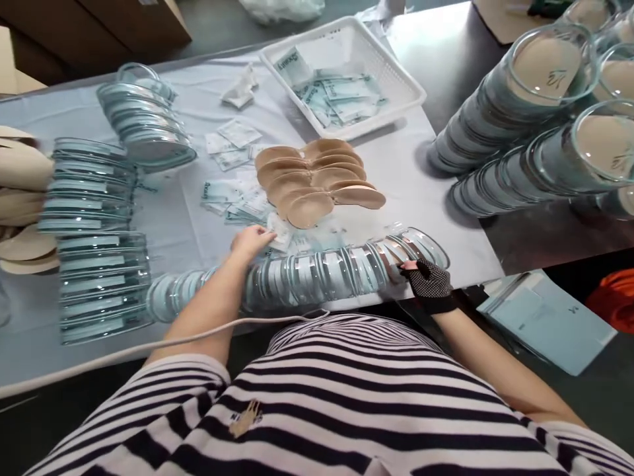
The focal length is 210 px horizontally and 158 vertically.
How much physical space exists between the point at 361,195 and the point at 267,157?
0.29 metres

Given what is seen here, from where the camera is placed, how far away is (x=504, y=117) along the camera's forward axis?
1.104 feet

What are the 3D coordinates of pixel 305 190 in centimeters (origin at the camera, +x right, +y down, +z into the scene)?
(-2.9, -16.9, 55.7)

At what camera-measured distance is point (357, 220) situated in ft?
1.98

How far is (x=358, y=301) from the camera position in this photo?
1.939 feet

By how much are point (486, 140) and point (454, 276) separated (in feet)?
1.59

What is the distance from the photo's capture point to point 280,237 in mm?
561

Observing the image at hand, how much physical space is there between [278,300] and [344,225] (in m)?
0.31

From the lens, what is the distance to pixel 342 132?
55.7 centimetres

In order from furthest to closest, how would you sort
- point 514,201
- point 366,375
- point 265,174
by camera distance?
point 265,174 > point 514,201 > point 366,375

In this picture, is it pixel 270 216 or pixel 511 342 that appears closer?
pixel 270 216

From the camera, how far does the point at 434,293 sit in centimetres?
34.3

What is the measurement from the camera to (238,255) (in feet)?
1.45

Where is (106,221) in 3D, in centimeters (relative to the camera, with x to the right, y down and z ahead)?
(-59.9, -6.3, 66.2)

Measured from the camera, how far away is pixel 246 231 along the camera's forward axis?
1.606ft

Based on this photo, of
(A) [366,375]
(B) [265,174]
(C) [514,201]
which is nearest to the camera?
(A) [366,375]

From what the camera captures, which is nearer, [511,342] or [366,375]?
[366,375]

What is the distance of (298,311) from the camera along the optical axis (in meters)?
0.60

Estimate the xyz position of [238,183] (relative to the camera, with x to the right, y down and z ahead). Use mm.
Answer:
(-234, -222, 655)

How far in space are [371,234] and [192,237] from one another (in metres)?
0.55

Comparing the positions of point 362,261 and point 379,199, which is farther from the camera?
point 379,199

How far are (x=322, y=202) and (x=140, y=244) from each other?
55.1cm

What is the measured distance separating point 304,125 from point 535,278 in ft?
2.98
